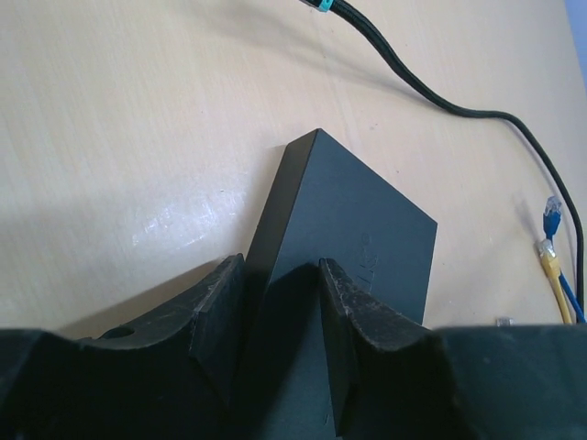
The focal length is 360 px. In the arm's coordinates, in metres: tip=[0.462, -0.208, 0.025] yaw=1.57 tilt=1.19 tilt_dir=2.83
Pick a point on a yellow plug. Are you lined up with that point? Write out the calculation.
Yellow plug: pixel (548, 258)
Going straight down, the gripper lands at: (282, 264)
Offset right in the image ≈ 0.333 m
Offset up in the image ≈ 0.020 m
Image right, in the arm's axes = (cos(yaw), sin(yaw)) = (cos(1.57), sin(1.57)) = (0.001, 1.000)
Image up, in the arm's axes = (-sin(yaw), cos(yaw)) = (-1.000, 0.001)
Move = offset right × image right + offset up × image up = 0.333 × (0.001, 1.000) + 0.020 × (-1.000, 0.001) = (-0.020, 0.333) m
Target = tip + move = (0.462, -0.208) + (-0.020, 0.333) = (0.442, 0.125) m
Length of the move = √((-0.020)² + 0.333²) = 0.334 m
Lined up (within 0.02 m)? 0.334 ≥ 0.02, so no
